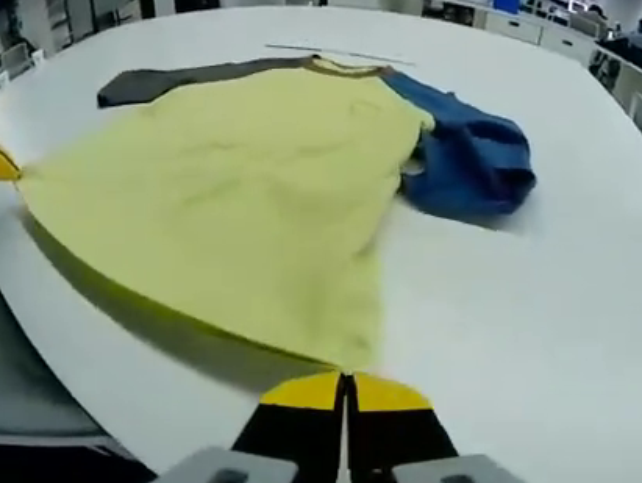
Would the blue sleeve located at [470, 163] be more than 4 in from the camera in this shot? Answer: yep
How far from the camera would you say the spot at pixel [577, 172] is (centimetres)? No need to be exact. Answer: I'd estimate 26 cm.
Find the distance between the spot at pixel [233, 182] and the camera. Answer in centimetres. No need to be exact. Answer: 25 cm, roughly.
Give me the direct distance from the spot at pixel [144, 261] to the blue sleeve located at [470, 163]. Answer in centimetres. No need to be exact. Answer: Estimated: 26 cm.
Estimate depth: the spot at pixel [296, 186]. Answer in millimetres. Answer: Around 243 mm.
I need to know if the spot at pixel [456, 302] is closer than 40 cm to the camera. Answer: yep
